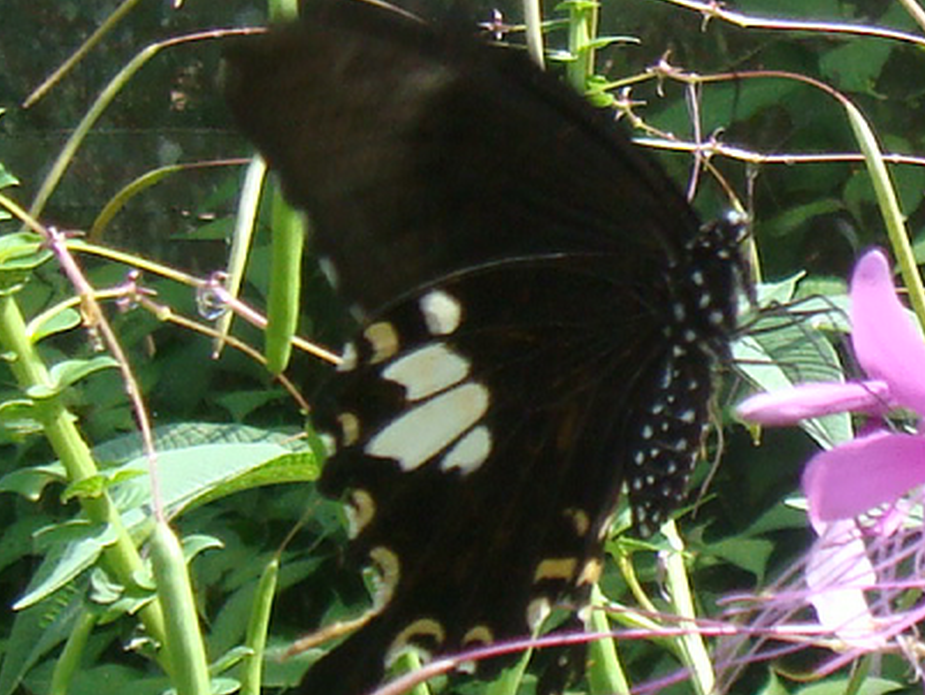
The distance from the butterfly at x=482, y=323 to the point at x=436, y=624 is forty-two millimetres.
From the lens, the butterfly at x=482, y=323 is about four hundred twenty-five millimetres away.
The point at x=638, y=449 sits four hundred eighteen millimetres from the camera.
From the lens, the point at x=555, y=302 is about four hundred thirty-seven millimetres away.
